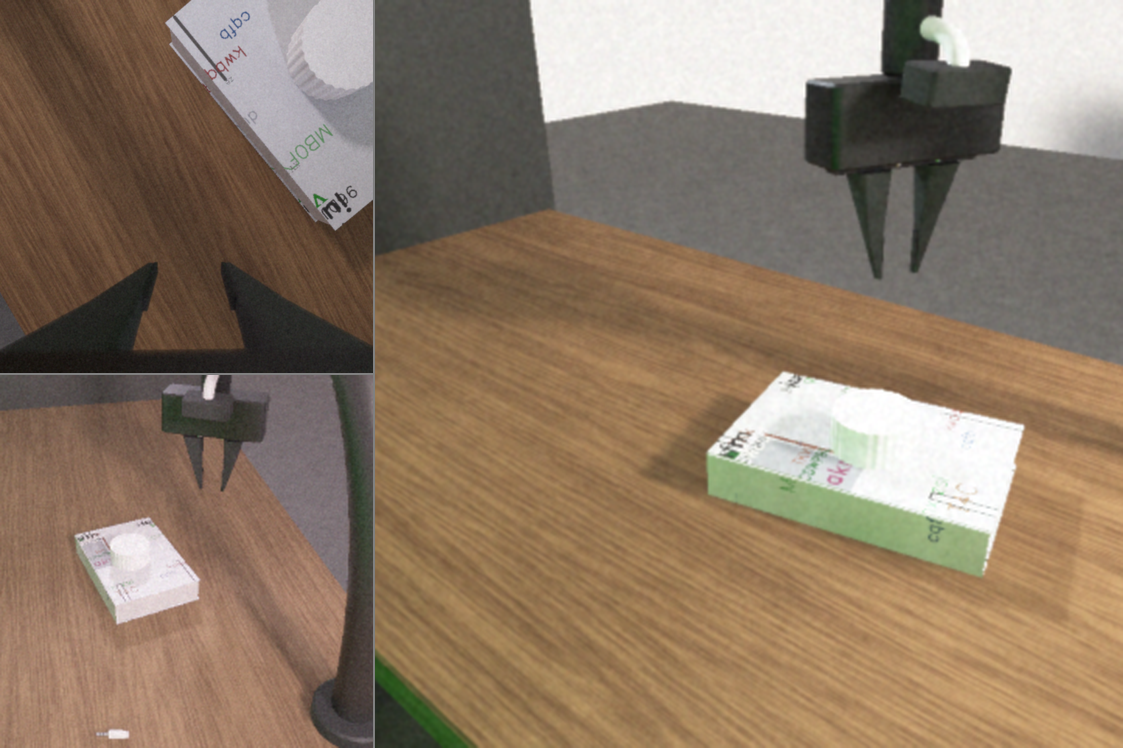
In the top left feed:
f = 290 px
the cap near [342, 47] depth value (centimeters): 16.4
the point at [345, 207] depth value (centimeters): 19.6
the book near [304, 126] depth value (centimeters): 19.4
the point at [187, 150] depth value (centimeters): 23.0
